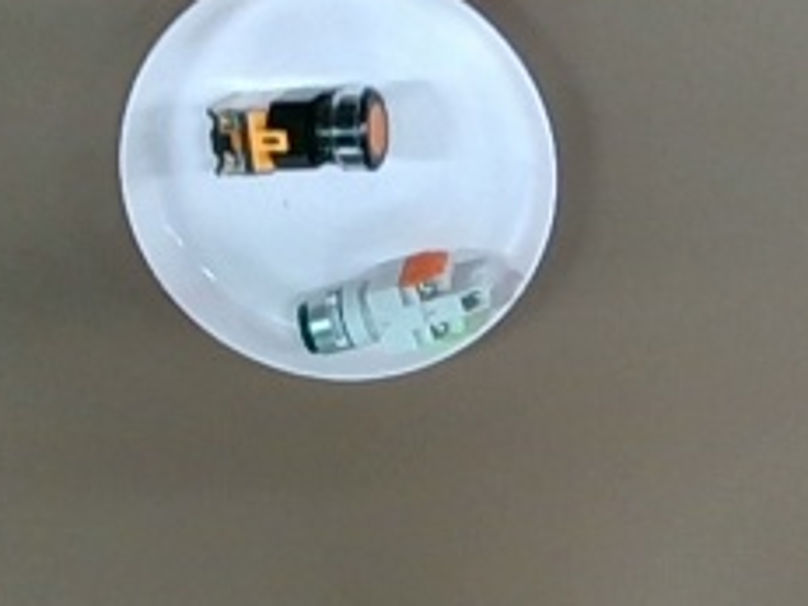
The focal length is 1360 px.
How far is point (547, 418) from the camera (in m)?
0.62
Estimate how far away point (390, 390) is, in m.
0.62
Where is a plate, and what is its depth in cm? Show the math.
Location: (236, 246)
Endpoints: (120, 169), (554, 169)
Span in pixels = 554 - 120 = 434 px
Actual span: about 18.4 cm
Distance = focal length * actual span / span in pixels = 1360 * 18.4 / 434 = 57.7 cm
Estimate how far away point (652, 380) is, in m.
0.62
